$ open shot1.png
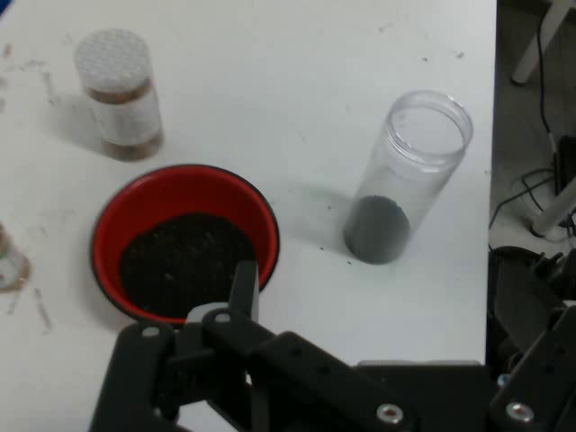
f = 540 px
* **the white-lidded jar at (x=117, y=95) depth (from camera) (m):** 0.482
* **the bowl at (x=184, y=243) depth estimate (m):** 0.486
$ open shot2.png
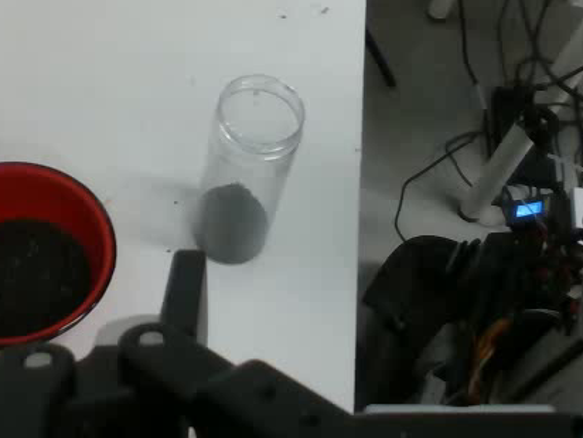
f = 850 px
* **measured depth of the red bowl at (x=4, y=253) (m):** 0.658
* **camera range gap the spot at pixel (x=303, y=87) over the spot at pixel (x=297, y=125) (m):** 0.230
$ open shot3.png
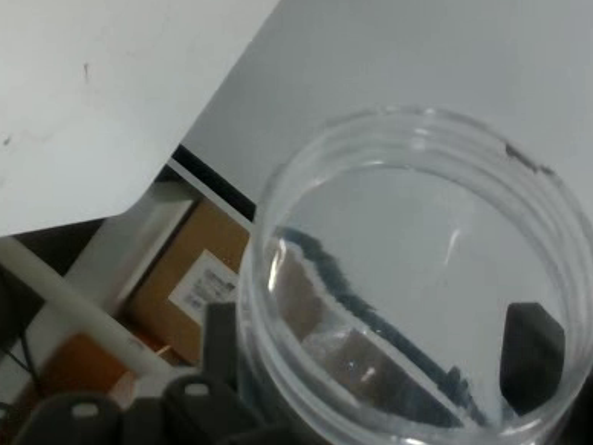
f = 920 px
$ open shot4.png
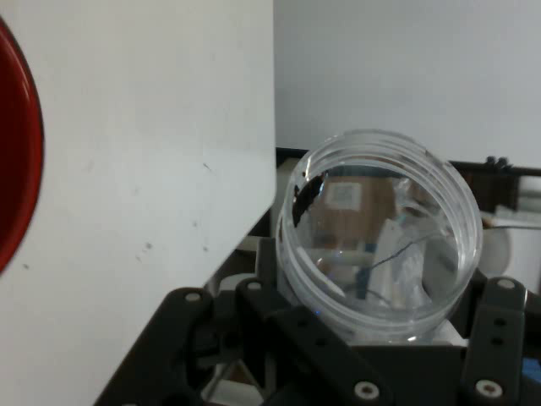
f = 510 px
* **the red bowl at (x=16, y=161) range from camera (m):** 0.271
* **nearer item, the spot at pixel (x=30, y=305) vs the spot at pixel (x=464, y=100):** spot at pixel (x=30, y=305)
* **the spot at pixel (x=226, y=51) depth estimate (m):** 0.632
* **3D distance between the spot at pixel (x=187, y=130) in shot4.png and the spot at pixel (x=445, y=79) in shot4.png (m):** 0.701
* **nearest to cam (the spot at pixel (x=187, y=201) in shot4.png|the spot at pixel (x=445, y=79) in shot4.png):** spot at pixel (x=187, y=201) in shot4.png
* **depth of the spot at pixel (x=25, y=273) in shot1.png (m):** 0.485
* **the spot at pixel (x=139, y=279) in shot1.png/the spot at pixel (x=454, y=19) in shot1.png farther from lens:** spot at pixel (x=454, y=19) in shot1.png
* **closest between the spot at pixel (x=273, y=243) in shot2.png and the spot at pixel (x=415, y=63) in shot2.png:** spot at pixel (x=273, y=243) in shot2.png
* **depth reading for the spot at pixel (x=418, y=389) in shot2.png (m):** 1.113
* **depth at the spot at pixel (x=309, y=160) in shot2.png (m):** 0.798
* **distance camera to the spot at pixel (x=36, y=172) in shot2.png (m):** 0.668
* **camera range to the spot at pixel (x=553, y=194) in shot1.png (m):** 1.261
